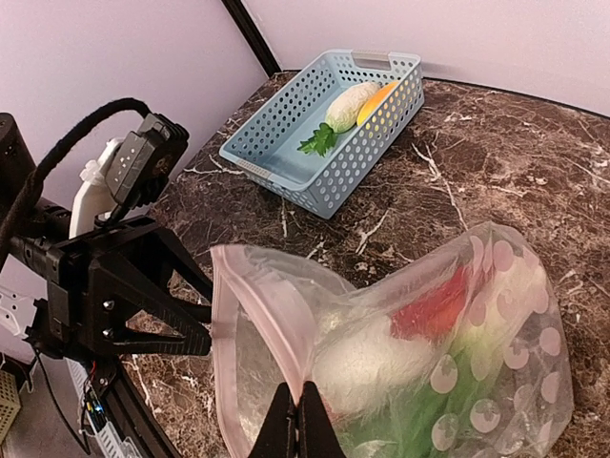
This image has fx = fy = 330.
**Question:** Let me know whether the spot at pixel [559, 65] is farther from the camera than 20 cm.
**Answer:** Yep

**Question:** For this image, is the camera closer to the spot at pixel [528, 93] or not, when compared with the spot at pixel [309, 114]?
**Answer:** Yep

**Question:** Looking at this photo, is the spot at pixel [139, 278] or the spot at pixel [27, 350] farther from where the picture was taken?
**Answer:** The spot at pixel [27, 350]

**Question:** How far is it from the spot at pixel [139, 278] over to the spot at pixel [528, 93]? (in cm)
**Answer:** 59.3 cm

